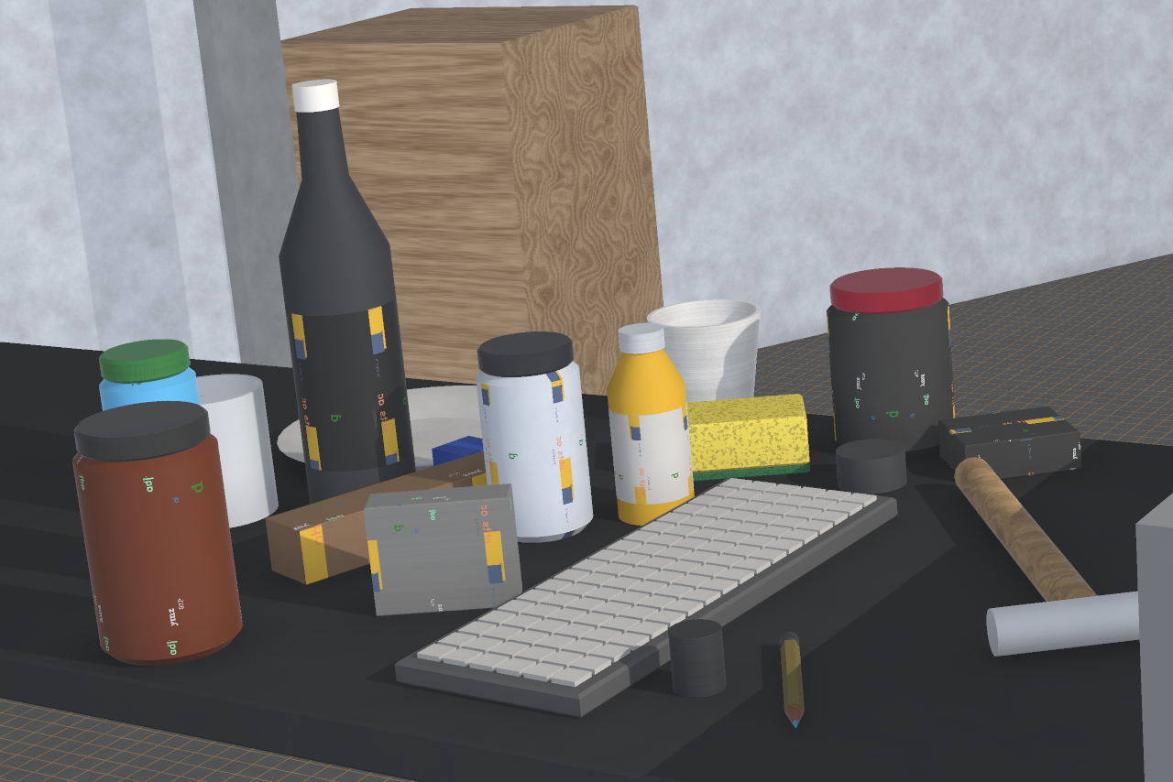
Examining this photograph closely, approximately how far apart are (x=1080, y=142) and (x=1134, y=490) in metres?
4.03

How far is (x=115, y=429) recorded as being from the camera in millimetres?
1479

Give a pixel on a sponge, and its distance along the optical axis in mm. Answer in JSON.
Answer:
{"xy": [748, 437], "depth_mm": 1740}

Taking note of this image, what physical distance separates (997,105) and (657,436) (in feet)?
12.88

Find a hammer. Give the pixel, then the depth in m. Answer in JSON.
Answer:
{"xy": [1047, 573], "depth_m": 1.448}

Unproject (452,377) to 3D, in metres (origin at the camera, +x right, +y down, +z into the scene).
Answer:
(-0.226, -0.022, 4.228)

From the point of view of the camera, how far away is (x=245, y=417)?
1.74 metres

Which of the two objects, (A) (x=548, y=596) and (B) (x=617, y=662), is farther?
(A) (x=548, y=596)

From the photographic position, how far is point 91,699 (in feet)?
4.94

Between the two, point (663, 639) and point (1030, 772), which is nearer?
point (1030, 772)

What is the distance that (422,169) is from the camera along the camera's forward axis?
414.1 cm

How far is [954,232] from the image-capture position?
5441 mm

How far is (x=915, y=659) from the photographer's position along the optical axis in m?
1.40

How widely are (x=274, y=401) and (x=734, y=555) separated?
2.061 feet

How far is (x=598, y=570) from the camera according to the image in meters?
1.54

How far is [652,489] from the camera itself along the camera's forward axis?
1.66m

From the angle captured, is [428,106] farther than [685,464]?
Yes

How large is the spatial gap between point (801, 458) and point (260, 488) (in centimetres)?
37.8

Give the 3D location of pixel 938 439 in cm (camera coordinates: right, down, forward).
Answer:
(24.7, 3.4, 176.1)
